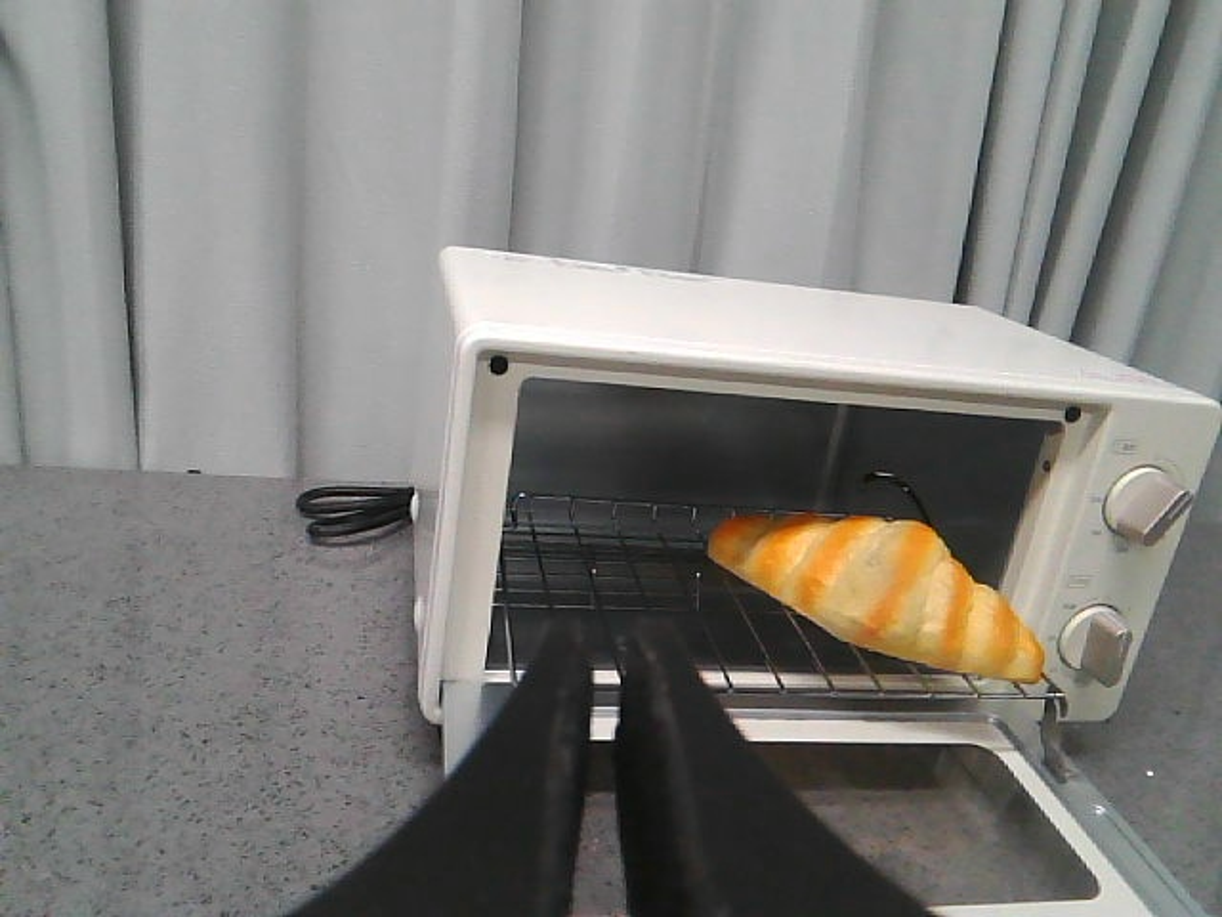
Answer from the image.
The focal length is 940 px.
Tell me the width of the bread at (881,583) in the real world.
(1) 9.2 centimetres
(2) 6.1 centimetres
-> 2
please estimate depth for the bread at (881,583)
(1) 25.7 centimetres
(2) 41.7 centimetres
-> 2
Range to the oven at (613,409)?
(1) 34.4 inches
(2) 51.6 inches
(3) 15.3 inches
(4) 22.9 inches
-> 4
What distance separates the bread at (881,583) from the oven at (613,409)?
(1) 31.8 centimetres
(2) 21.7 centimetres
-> 2
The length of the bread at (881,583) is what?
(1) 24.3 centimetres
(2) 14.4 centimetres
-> 2
